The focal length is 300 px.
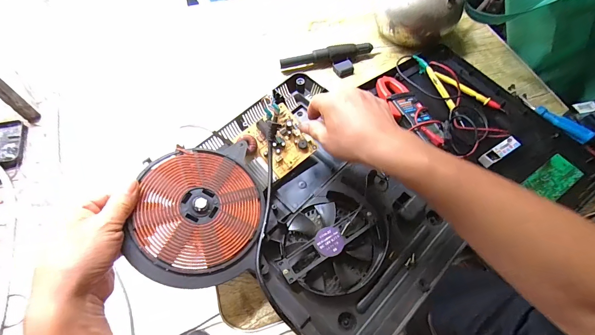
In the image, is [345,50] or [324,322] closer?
[324,322]

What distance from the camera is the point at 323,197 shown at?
1.435 feet

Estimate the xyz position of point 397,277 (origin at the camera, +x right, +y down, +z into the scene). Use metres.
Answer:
(0.128, 0.139, 0.385)

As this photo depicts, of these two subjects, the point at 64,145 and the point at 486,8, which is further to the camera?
the point at 64,145

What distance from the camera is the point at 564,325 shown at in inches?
10.17

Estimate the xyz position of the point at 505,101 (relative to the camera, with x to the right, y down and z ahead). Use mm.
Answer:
(374, -118, 545)

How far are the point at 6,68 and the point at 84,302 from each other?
124.8 centimetres

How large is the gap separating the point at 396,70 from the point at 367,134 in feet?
1.018

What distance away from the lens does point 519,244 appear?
0.265 m

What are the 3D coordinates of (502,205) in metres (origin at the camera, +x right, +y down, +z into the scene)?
(0.182, 0.034, 0.269)

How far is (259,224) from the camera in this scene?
0.373m

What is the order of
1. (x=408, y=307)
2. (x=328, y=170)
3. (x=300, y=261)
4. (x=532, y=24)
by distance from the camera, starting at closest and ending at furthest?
(x=408, y=307), (x=300, y=261), (x=328, y=170), (x=532, y=24)

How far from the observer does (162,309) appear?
2.699 ft

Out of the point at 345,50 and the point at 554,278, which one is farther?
the point at 345,50

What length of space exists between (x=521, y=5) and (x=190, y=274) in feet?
2.281

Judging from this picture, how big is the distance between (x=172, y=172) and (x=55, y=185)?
85.2cm

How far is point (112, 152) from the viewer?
1.042 m

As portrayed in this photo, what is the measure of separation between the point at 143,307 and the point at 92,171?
487 millimetres

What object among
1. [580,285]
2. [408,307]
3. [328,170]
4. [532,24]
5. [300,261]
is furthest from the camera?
[532,24]

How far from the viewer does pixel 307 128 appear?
1.348ft

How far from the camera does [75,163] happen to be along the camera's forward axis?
1003 millimetres

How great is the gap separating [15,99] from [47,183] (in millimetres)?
288

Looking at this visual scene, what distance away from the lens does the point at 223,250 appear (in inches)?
13.62
